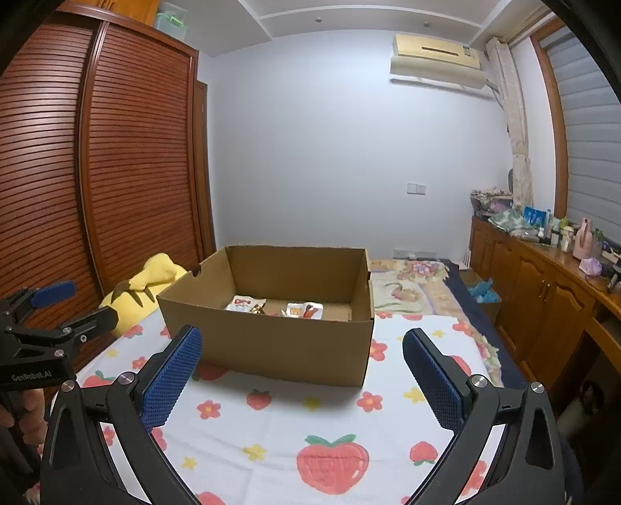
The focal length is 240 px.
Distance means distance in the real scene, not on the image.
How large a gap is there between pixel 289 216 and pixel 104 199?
1719 mm

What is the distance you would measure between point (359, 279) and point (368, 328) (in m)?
0.222

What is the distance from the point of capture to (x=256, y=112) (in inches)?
78.27

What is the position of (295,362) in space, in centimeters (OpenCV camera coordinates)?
(-1.9, 14.4, 29.5)

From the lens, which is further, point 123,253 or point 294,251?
point 123,253

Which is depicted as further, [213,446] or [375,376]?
[375,376]

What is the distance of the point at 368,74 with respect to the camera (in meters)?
1.683

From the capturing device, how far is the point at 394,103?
5.710 ft

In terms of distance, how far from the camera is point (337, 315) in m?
0.472

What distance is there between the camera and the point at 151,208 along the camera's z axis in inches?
37.58

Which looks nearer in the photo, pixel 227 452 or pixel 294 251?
pixel 227 452

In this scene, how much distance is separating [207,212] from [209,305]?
2098mm

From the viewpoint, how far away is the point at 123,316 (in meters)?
0.546

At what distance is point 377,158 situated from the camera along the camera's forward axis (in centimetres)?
194.4

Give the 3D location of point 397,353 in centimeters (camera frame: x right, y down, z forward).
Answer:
(14.5, 16.7, 35.8)

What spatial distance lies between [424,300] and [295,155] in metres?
1.649

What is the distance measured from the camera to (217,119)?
206.5 centimetres
